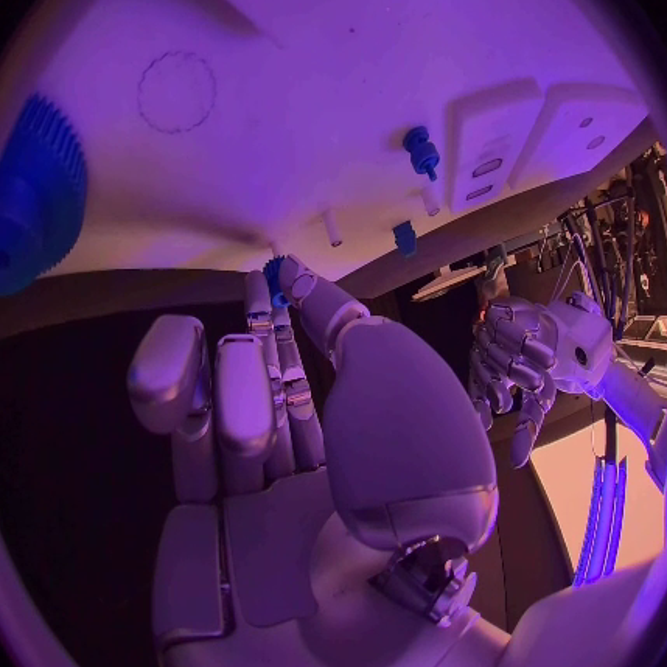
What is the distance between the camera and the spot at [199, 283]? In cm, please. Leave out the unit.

15.9

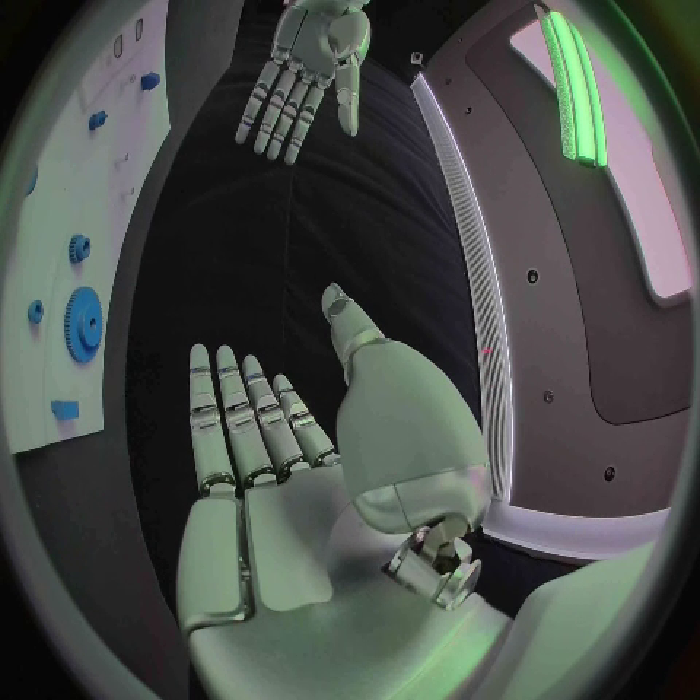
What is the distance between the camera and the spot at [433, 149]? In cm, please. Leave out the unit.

142.4

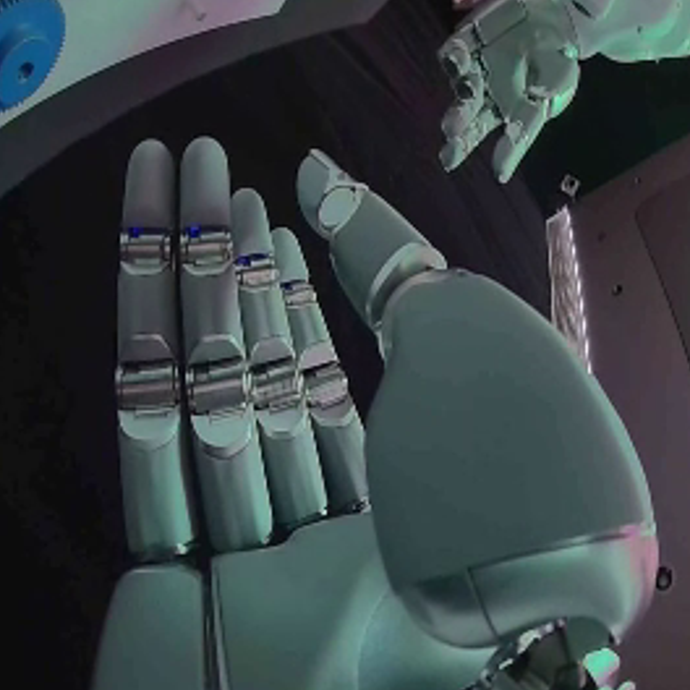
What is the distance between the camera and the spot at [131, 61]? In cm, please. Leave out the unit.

22.7

